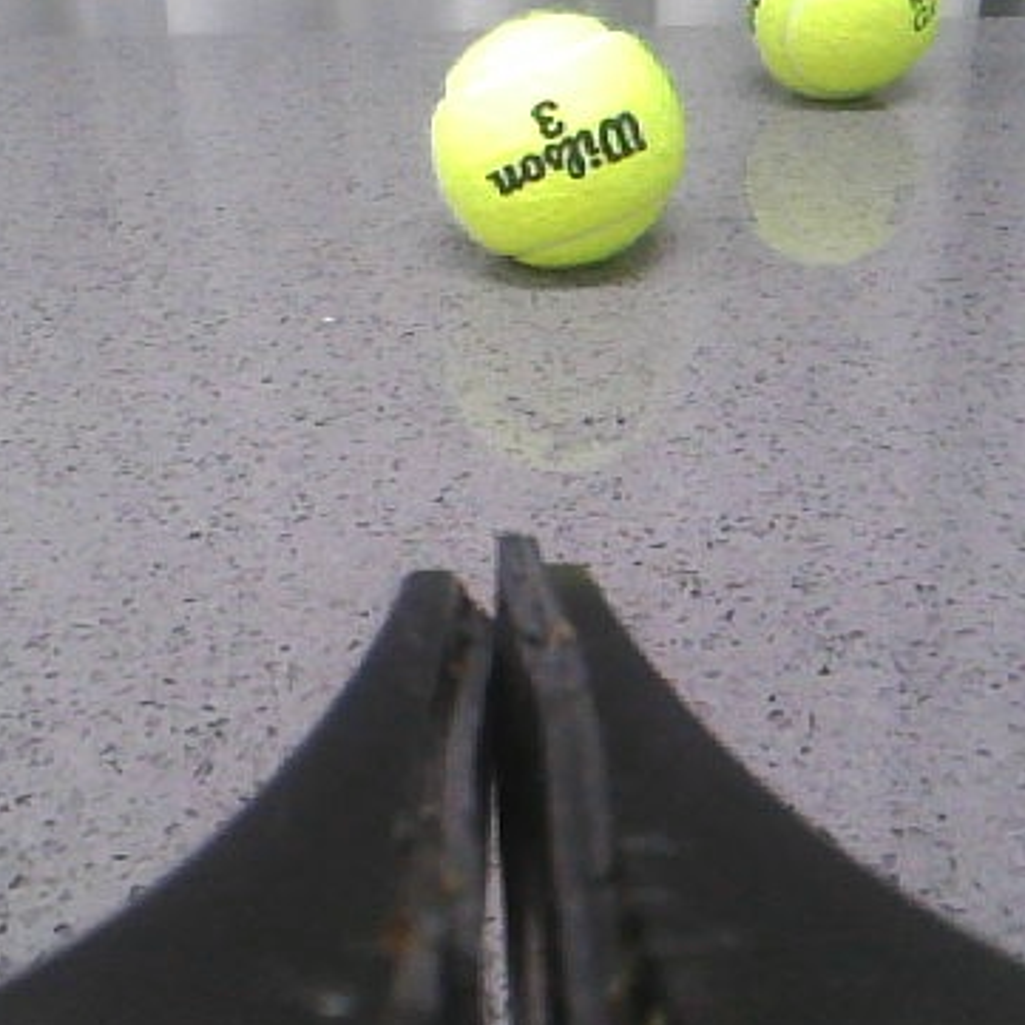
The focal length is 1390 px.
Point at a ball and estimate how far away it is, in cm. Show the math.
Position in the image: (557, 129)
Edges: (518, 260), (598, 21)
Span in the image = sqrt((598 - 518)**2 + (260 - 21)**2) = 252 px
Actual span ~ 6.7 cm
Distance = focal length * actual span / span in the image = 1390 * 6.7 / 252 = 37.0 cm
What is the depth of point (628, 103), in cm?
35.9
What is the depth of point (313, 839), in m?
0.077
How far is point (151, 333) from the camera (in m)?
0.363
